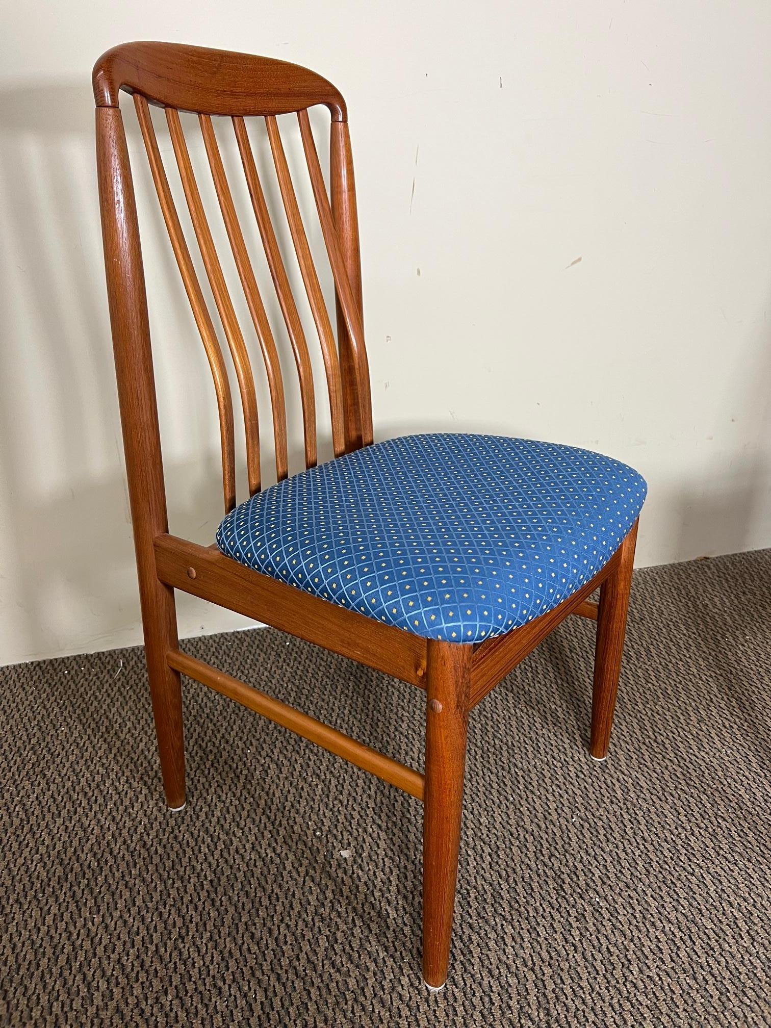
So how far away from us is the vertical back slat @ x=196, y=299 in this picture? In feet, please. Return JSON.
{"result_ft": 4.5}

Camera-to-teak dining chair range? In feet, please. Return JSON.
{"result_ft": 4.3}

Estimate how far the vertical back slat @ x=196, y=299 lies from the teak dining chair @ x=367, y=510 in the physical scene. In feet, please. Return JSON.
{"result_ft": 1.1}

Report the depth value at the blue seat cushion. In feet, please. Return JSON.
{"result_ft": 4.1}

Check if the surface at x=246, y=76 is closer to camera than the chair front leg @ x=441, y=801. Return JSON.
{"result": false}

